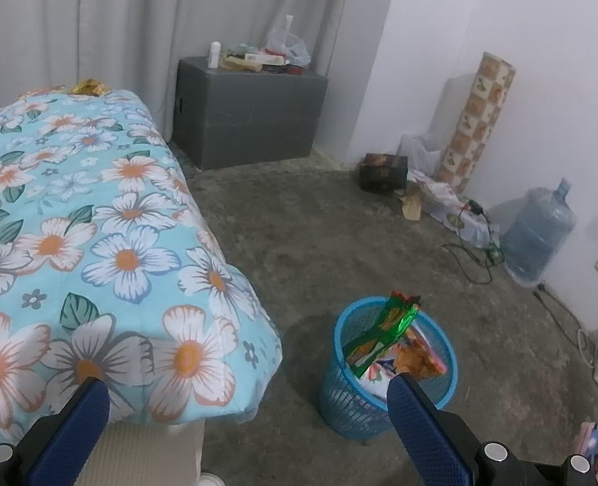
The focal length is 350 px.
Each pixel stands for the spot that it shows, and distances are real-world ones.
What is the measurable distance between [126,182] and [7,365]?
0.19m

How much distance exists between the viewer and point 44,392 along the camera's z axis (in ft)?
0.43

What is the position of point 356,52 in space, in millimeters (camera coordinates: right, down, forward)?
(285, -871, 1412)

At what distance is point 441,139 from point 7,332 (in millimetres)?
2045

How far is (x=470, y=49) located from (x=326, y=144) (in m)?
1.00

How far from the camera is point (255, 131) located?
136.8 centimetres

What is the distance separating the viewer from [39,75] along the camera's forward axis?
2.922 ft

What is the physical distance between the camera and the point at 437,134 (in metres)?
1.82

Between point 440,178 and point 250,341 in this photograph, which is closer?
point 250,341

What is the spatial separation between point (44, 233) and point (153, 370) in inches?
5.23

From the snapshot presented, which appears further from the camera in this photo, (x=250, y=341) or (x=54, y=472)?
(x=250, y=341)

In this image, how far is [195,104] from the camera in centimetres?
124.2

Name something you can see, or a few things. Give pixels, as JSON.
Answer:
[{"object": "blue mesh wastebasket", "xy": [359, 410]}]

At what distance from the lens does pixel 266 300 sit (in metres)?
0.91

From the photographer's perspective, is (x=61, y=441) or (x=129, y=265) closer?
(x=61, y=441)

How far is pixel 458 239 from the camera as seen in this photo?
1.46 m

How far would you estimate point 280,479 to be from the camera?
0.56 meters

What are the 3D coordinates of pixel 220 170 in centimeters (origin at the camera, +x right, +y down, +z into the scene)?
(-31.2, -30.1, 137.5)
